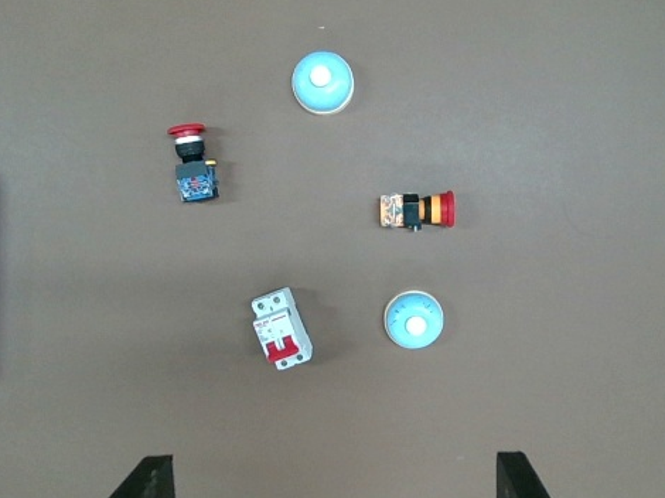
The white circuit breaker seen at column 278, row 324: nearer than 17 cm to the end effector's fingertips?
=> No
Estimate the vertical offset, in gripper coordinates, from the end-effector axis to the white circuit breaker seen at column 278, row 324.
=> Down 4.4 cm
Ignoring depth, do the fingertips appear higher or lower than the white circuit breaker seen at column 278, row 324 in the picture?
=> Lower
